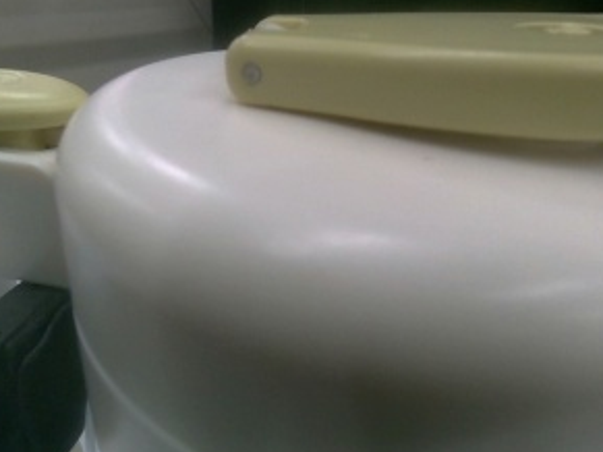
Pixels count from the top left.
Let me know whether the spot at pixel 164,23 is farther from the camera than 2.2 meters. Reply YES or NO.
NO
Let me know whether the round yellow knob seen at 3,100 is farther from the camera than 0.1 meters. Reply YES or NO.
NO
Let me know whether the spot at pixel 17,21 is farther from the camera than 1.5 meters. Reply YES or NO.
NO
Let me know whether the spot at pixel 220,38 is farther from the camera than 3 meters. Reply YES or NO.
NO
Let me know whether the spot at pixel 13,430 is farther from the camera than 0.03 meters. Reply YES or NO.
YES
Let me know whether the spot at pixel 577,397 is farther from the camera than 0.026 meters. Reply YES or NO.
YES
